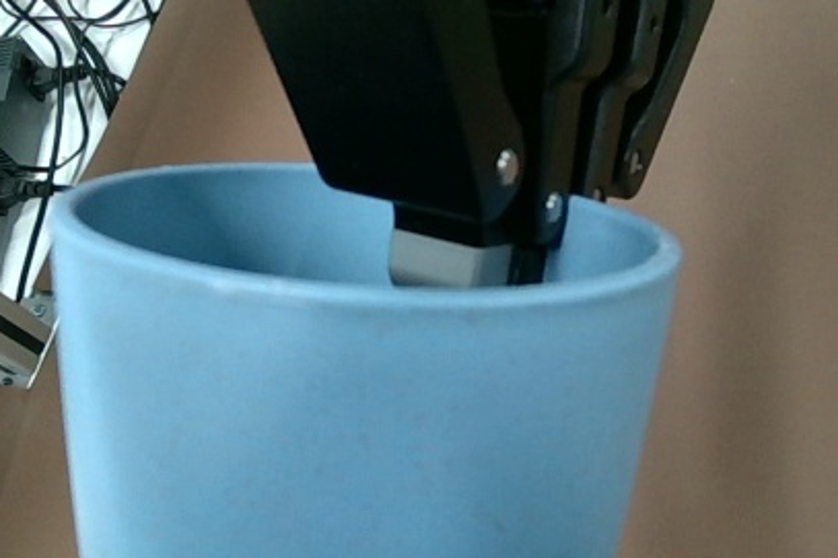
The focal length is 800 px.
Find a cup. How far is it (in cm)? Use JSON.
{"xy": [355, 486], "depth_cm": 8.2}
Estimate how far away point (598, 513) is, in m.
0.098
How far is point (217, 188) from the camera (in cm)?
13.6
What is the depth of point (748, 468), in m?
0.469
